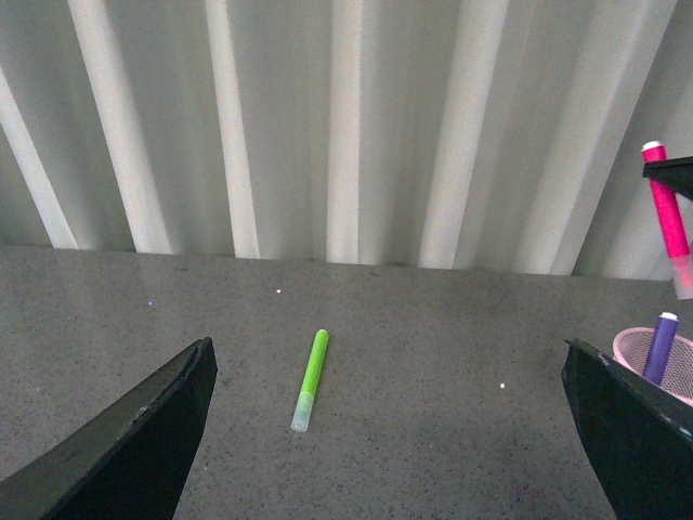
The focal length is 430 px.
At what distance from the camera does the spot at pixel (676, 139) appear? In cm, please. 57.3
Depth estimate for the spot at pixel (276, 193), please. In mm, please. 635
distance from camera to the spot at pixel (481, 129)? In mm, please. 551
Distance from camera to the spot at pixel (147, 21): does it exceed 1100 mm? no
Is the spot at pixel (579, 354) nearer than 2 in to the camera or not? no
